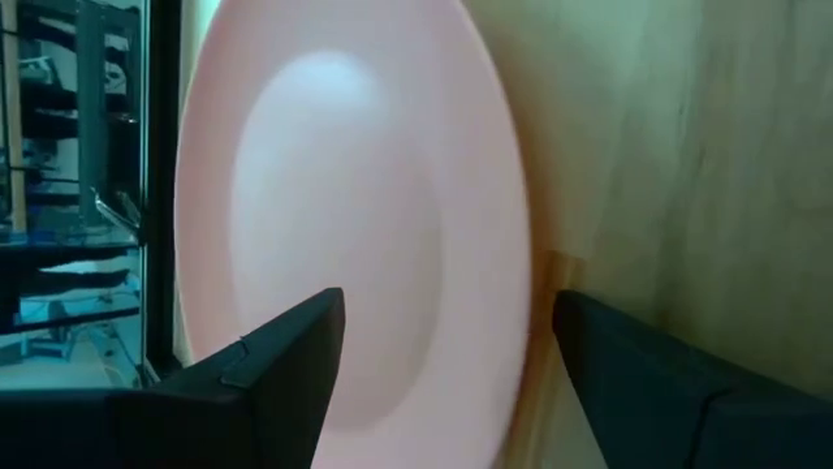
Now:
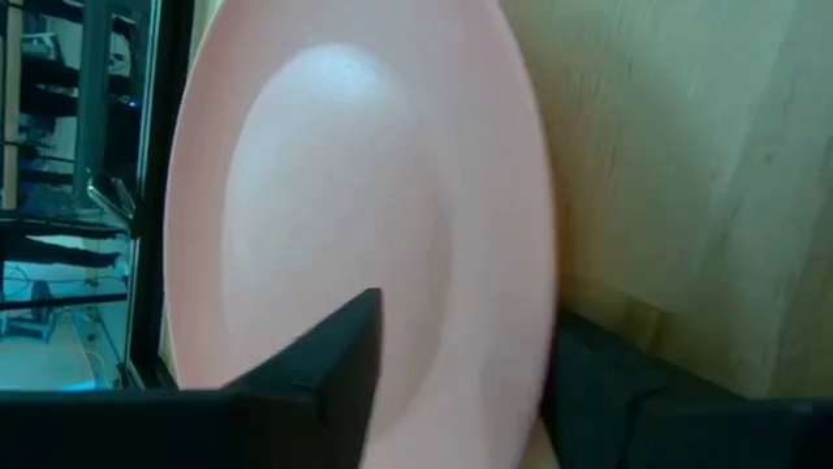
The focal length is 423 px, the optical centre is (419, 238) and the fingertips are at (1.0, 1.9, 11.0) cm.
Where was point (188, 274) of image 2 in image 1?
[199, 274]
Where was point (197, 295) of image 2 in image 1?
[210, 292]
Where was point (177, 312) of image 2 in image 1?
[195, 309]
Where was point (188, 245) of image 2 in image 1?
[195, 247]
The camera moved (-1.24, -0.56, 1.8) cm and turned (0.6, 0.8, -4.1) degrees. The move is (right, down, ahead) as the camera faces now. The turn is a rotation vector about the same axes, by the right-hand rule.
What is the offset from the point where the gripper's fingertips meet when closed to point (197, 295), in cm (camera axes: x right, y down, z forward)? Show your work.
In image 1: (210, 292)
Lens distortion: small
Corrected for the turn = (210, 292) rotated by (-0.6, -0.8, 4.1) degrees = (199, 281)
Shift in y = 281 - 295 = -14 px
Pixels from centre = 281 - 238 = 43 px
Depth = (focal length * move down - pixels from centre * move ahead) / shift = (423 * (-0.56) - 43 * 1.8) / (-14) = (-236.88 - 77.4) / (-14) = -314.28 / (-14) = 22.4 cm
Right of the camera = (x - centre x) * depth / focal length = (197 - 419) * 22.4 / 423 = -11.8 cm
Down from the camera = (y - centre y) * depth / focal length = (295 - 238) * 22.4 / 423 = 3.0 cm
Offset = (right, down, depth) - fingertips = (-11.8, 3.0, 22.4) - (1.0, 1.9, 11.0) = (-12.8, 1.1, 11.4) cm
Between the fingers? no
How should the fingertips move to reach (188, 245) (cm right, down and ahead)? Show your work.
In image 1: (195, 247)
Lens distortion: small
Corrected for the turn = (195, 247) rotated by (-0.6, -0.8, 4.1) degrees = (187, 235)
Shift in y = 235 - 245 = -10 px
Pixels from centre = 235 - 238 = -3 px
Depth = (focal length * move down - pixels from centre * move ahead) / shift = (423 * (-0.56) - (-3) * 1.8) / (-10) = (-236.88 - (-5.4)) / (-10) = -231.48 / (-10) = 23.1 cm
Right of the camera = (x - centre x) * depth / focal length = (188 - 419) * 23.1 / 423 = -12.6 cm
Down from the camera = (y - centre y) * depth / focal length = (245 - 238) * 23.1 / 423 = 0.4 cm
Offset = (right, down, depth) - fingertips = (-12.6, 0.4, 23.1) - (1.0, 1.9, 11.0) = (-13.6, -1.5, 12.1) cm
Between the fingers? no
